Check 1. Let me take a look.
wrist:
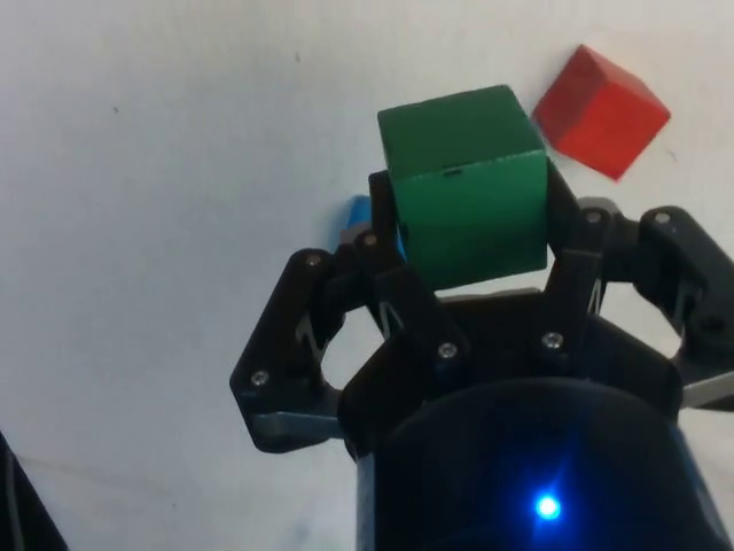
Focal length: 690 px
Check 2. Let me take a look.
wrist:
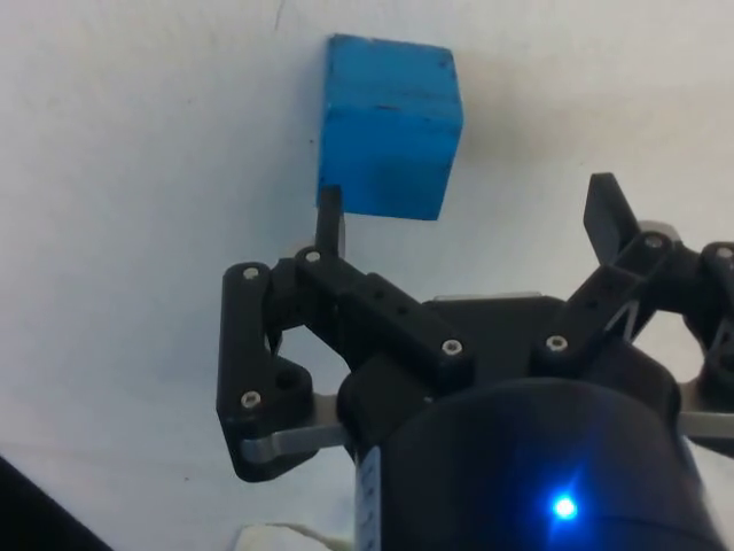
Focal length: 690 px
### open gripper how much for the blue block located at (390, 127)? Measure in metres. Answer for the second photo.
~0.049m

